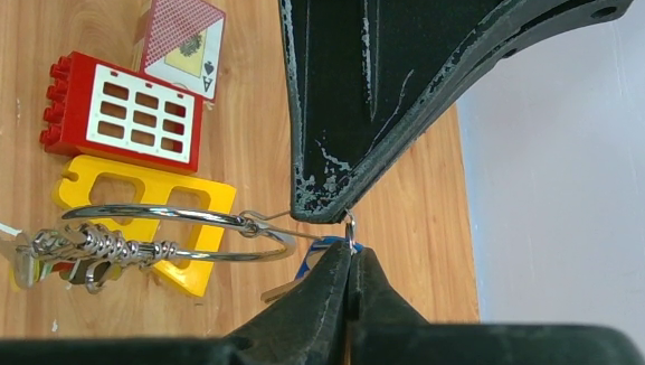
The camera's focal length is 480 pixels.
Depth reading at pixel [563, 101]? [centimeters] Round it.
65 cm
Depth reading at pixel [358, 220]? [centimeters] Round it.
55 cm
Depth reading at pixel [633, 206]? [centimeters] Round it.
58 cm
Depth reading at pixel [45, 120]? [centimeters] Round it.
35 cm
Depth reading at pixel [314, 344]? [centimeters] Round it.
7 cm
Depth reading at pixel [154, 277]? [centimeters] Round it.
38 cm
